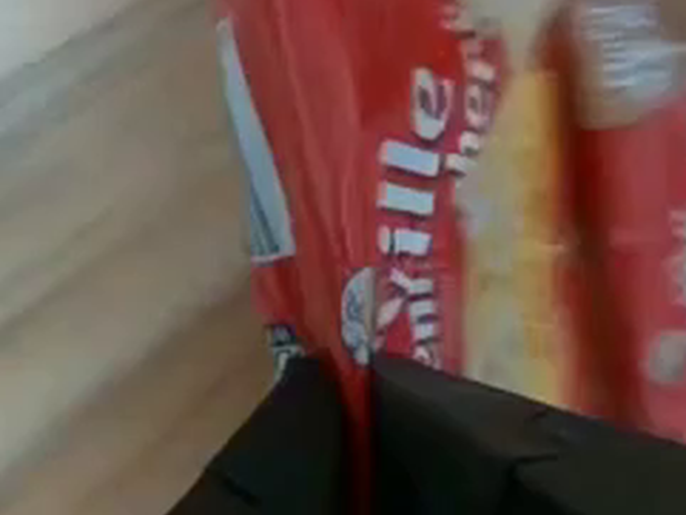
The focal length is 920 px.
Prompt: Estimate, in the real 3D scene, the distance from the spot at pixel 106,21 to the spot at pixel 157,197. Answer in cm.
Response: approximately 3.6 centimetres

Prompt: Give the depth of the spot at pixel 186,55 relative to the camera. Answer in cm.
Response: approximately 18.6 centimetres

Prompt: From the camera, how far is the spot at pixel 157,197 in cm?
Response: approximately 18.5 centimetres

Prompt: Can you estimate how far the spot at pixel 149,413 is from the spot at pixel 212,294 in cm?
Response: approximately 2.8 centimetres

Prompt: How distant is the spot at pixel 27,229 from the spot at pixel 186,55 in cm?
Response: approximately 4.8 centimetres

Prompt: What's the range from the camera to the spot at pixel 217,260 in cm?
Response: approximately 19.3 centimetres

